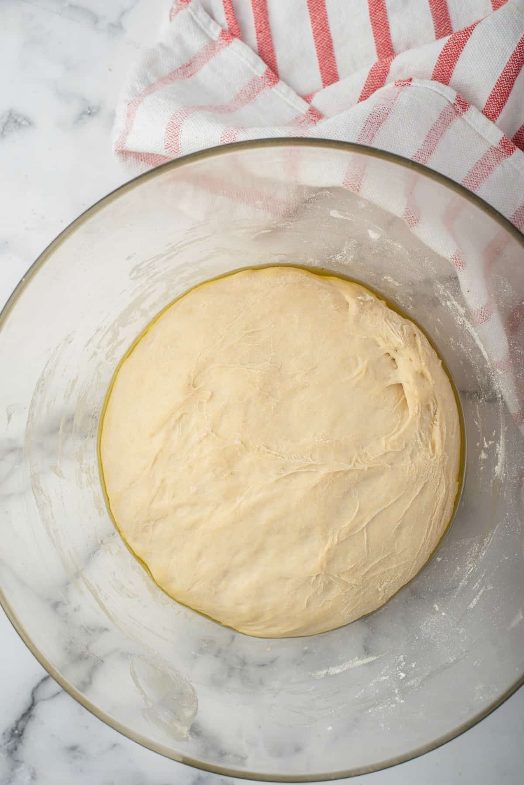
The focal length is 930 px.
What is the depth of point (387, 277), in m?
0.468
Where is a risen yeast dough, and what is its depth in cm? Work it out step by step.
Pixel: (282, 452)
Endpoints: (251, 270), (314, 631)
Apparent span = √((314 − 251)² + (631 − 270)²) = 366 px
Physical span ≈ 17.5 cm
Depth = focal length × physical span / apparent span = 930 × 17.5 / 366 = 44.5 cm
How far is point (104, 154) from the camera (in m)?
0.489
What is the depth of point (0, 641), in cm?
50.2
